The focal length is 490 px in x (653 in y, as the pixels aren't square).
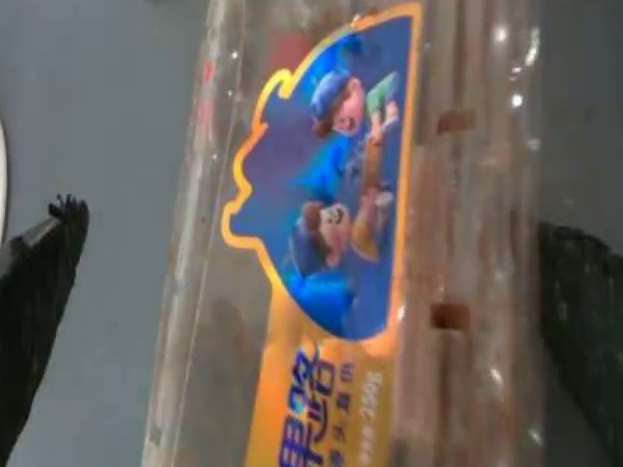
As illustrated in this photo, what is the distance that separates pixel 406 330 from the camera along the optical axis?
111 mm

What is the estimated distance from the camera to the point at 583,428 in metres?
0.122

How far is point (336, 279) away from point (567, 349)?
4.8cm

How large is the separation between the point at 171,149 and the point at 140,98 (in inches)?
1.41

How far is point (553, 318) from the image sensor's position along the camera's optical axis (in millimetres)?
114

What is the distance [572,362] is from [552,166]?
0.046 metres

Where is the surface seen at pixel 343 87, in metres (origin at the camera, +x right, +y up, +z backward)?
(0.008, 0.029, -0.131)

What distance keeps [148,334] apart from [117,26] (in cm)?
13.4

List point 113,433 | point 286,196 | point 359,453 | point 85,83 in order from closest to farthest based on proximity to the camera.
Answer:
point 359,453 → point 286,196 → point 113,433 → point 85,83

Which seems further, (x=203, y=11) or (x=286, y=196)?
(x=203, y=11)

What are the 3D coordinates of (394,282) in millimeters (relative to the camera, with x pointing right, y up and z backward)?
(18, -8, -114)

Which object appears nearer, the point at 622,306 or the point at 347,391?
the point at 622,306

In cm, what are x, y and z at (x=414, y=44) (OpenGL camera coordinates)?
(2.6, 3.6, -12.7)

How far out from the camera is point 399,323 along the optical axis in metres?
0.112

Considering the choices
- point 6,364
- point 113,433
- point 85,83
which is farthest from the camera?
point 85,83

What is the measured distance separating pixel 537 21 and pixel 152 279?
0.509 feet

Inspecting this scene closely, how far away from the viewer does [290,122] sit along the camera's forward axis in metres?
0.138

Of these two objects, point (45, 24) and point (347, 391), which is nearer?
point (347, 391)

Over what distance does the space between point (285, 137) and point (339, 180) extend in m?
0.021

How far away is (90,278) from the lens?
224 mm

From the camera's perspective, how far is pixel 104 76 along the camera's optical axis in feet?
0.820

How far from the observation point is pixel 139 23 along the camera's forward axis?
0.795ft

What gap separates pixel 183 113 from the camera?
21.2cm
